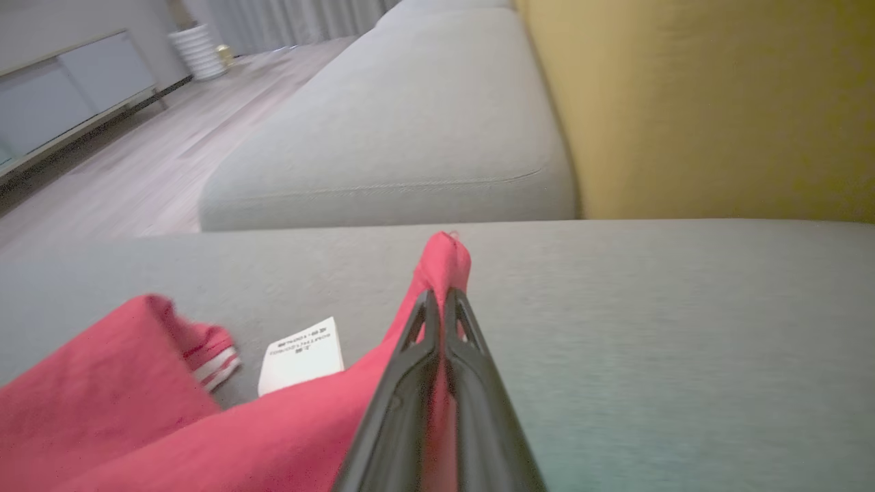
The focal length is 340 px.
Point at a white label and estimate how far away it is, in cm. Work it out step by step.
Position in the image: (303, 354)
Edges: (261, 367), (339, 343)
Size in pixels = √((339 - 261)² + (367 - 343)²) = 82 px
Physical size ≈ 4.8 cm
Depth = focal length · physical size / size in pixels = 340 · 4.8 / 82 = 19.9 cm
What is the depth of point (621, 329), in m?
0.190
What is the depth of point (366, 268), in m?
0.263
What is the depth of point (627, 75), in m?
0.308
